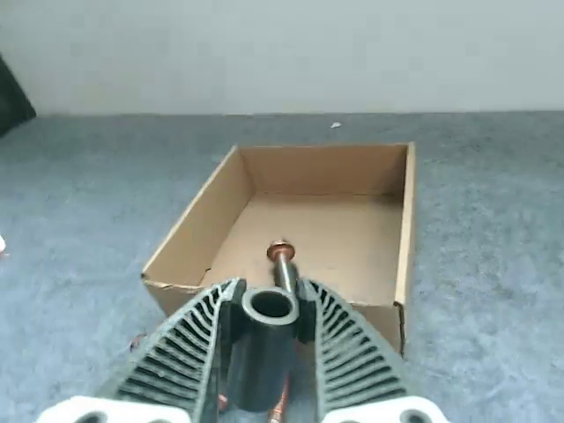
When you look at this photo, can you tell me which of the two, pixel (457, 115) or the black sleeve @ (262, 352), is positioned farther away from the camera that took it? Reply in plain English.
For pixel (457, 115) versus the black sleeve @ (262, 352), the deeper object is pixel (457, 115).
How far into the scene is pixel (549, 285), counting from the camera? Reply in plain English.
The z-distance from the camera to pixel (549, 285) is 243 millimeters.
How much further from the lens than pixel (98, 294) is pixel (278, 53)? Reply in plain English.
The distance from the camera to pixel (278, 53) minus the distance to pixel (98, 294) comes out to 156 millimeters.
